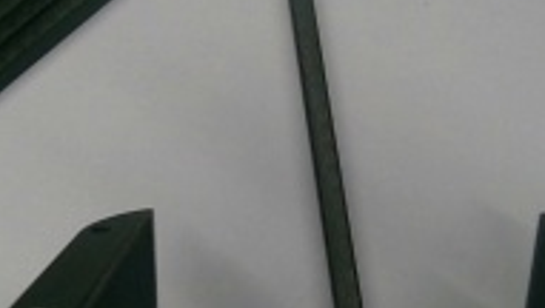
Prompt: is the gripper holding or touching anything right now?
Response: it doesn't look like it's holding anything.

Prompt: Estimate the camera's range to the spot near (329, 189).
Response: Its depth is about 127mm.

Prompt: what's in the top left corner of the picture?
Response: part of a dark, ridged object

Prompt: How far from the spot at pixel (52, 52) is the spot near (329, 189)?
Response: Looks like 75mm.

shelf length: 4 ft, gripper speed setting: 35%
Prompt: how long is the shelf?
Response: the shelf is 4 ft long.

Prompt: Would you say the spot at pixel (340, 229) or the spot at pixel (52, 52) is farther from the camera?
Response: The farther one is the spot at pixel (52, 52).

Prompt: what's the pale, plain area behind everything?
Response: a light grey surface

